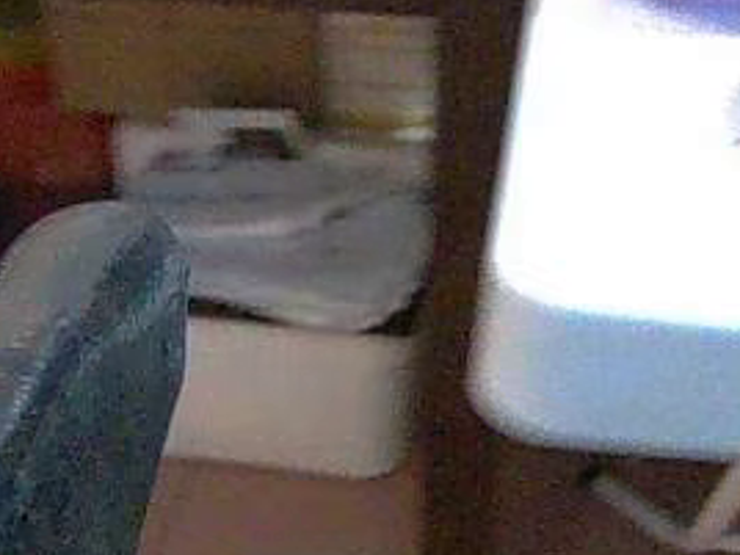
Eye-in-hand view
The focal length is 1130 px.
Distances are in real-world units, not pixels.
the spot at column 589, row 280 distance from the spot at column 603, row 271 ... 5 mm
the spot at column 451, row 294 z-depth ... 813 mm
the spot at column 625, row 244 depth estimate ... 282 mm
